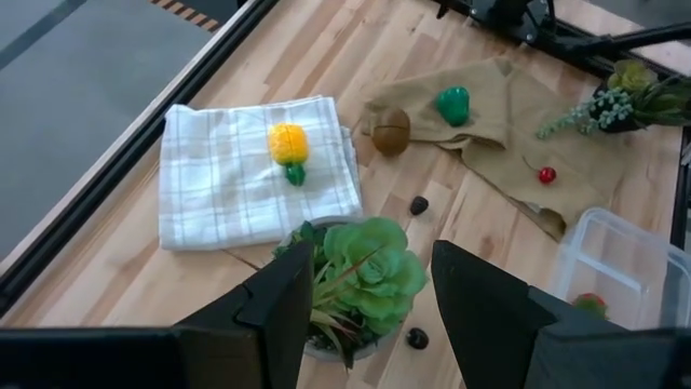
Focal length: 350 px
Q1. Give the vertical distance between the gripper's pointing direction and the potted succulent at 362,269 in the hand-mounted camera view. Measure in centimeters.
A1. 10.2 down

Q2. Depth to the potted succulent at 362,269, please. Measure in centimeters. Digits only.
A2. 29.5

